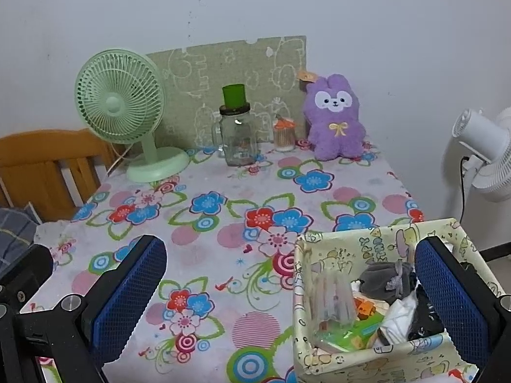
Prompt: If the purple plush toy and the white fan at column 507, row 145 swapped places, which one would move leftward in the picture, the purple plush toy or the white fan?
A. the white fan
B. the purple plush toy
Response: A

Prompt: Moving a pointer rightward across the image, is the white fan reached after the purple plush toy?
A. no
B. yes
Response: B

